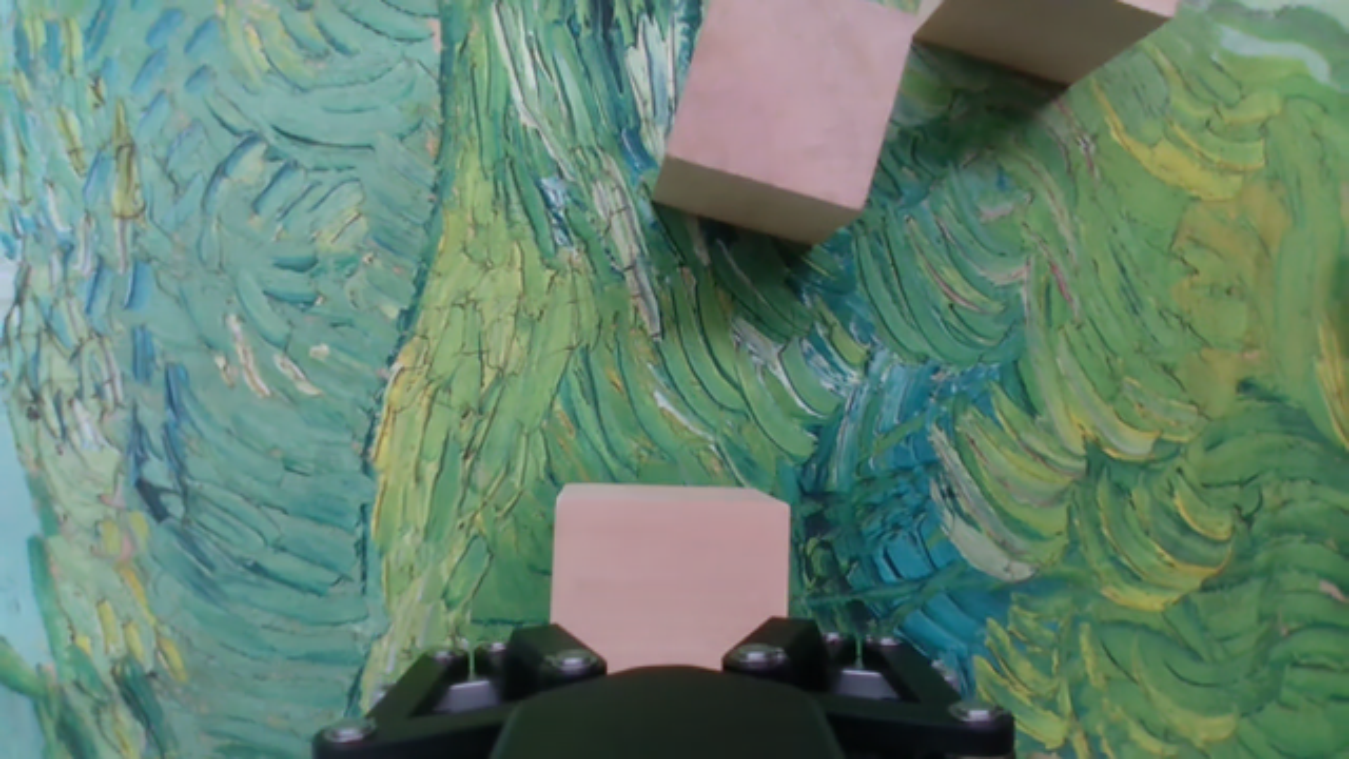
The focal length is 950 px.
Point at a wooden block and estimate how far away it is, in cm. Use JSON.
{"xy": [1050, 39], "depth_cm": 30.8}
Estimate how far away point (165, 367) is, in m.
0.301
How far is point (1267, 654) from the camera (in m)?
0.339
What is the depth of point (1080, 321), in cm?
33.5
